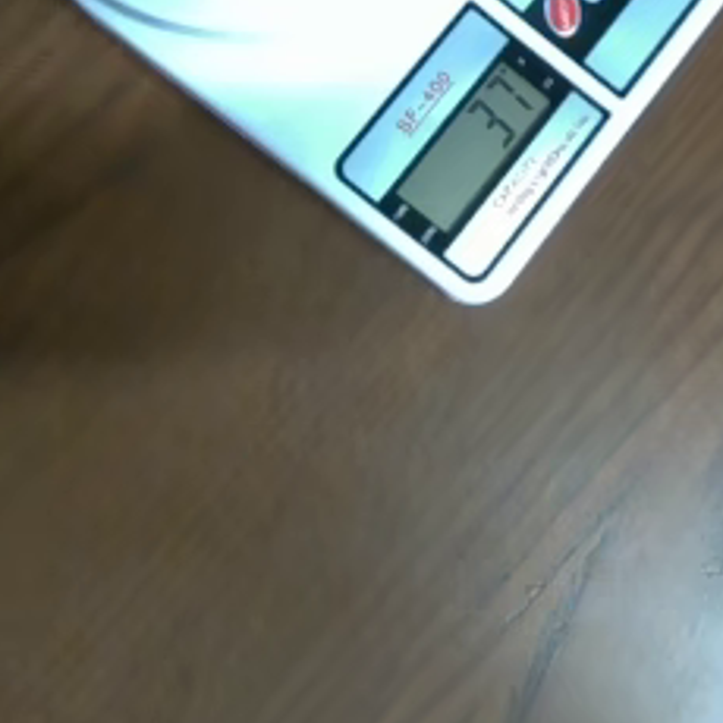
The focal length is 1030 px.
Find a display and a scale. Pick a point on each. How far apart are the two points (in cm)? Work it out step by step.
Display: pixel (444, 183), depth ≈ 30.4 cm
Scale: pixel (432, 45), depth ≈ 30.8 cm
Offset across the image ≈ 4.2 cm
Depth offset = 30.8 - 30.4 = 0.4 cm
Total distance = sqrt(offset across the image^2 + depth offset^2) = sqrt(4.2^2 + 0.4^2) = 4.2 cm
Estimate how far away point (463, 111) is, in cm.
30.7
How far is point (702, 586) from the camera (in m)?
0.304
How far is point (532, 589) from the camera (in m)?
0.301
